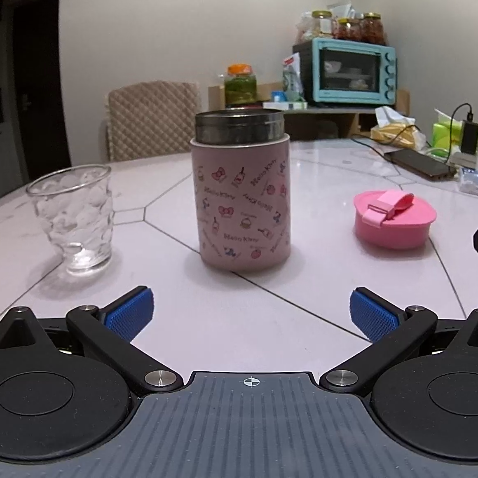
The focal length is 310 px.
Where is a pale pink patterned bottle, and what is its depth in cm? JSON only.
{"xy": [240, 149], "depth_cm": 22.2}
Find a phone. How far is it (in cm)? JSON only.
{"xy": [409, 158], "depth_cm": 56.2}
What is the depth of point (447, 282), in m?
0.227
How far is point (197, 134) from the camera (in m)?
0.239
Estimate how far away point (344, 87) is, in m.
1.275
